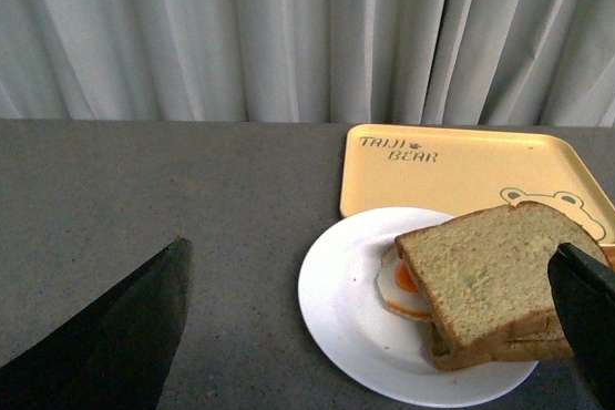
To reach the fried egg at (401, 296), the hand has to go right.
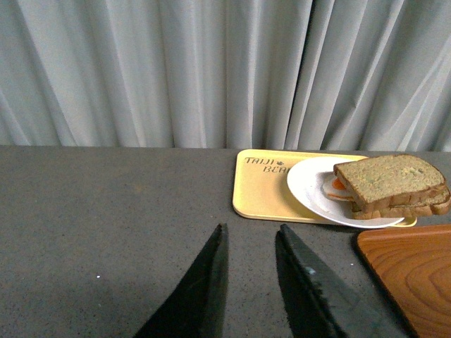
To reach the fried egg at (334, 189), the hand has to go right.
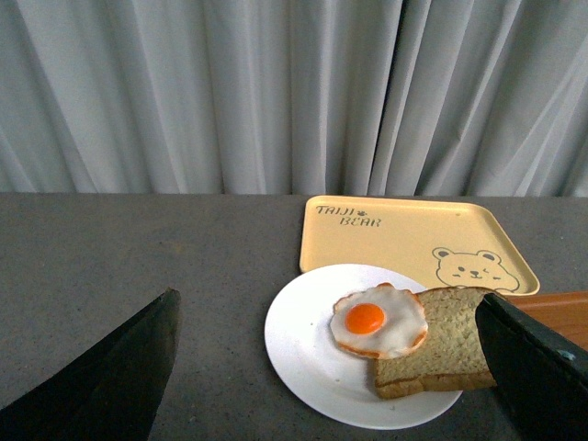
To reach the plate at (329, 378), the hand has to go right.
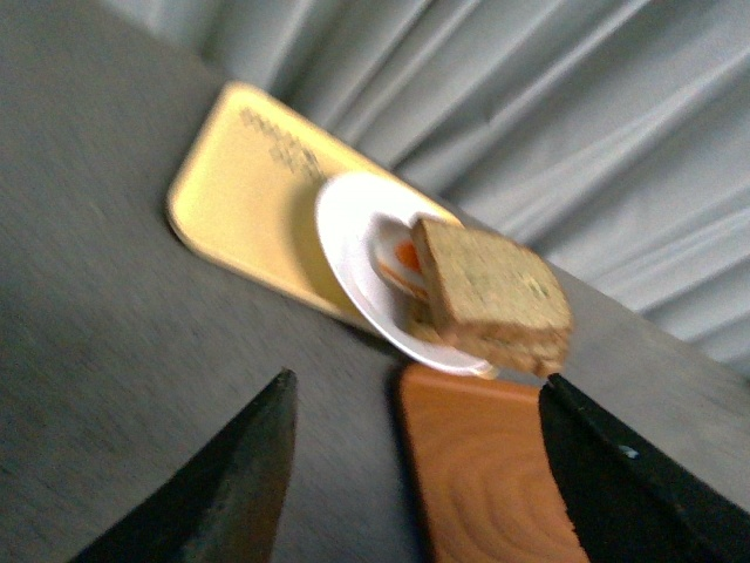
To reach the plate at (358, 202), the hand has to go left.
